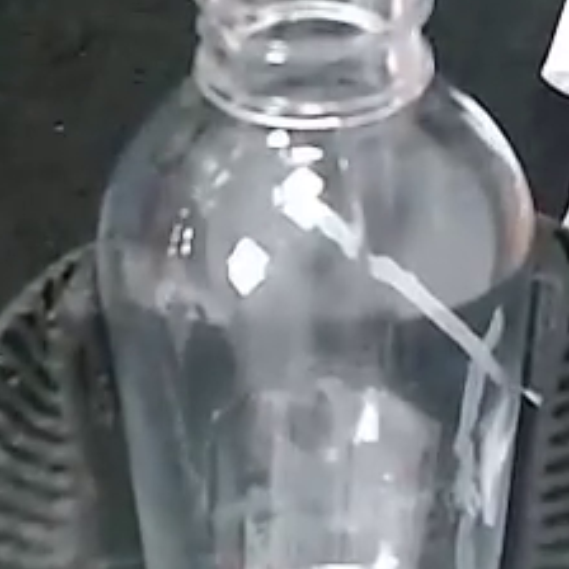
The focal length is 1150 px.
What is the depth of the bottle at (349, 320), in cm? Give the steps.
Real span ≈ 4.2 cm
Edges: (107, 320), (532, 320)
Span in pixels = 532 − 107 = 425 px
Distance from the camera = focal length × real span / span in pixels = 1150 × 4.2 / 425 = 11.4 cm
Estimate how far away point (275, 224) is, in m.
0.106
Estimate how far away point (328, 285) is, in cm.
10.6
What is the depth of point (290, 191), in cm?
10.6
